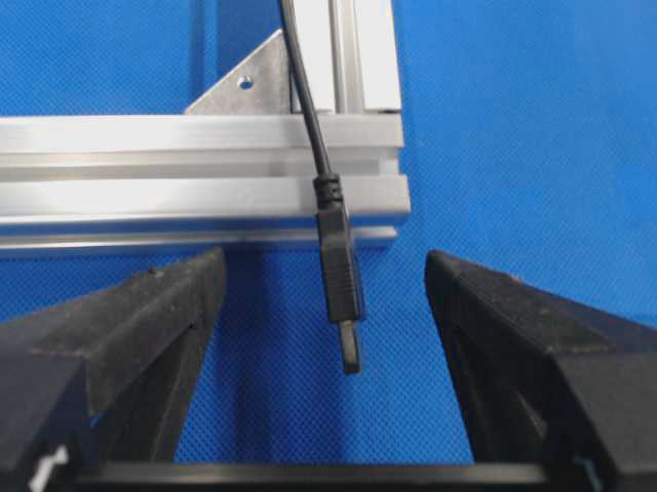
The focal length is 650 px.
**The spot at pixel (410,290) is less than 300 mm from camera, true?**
yes

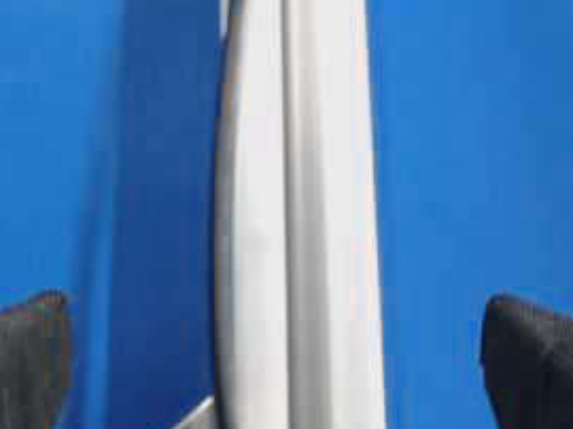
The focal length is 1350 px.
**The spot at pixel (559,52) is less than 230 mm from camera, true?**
no

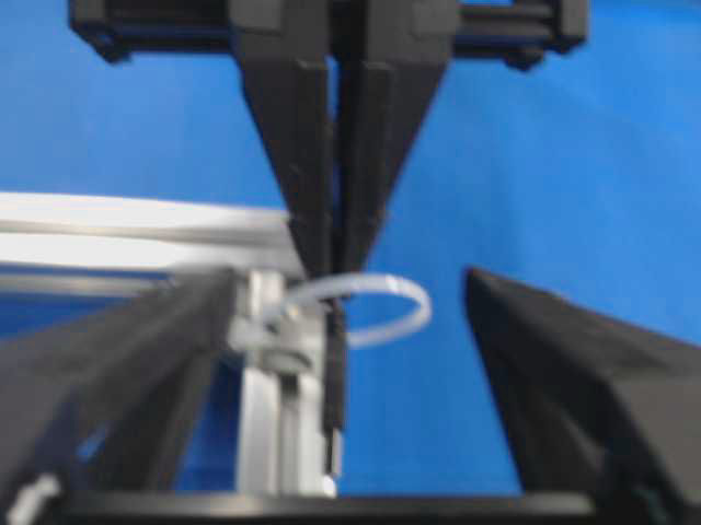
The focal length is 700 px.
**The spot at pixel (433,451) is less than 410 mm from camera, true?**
yes

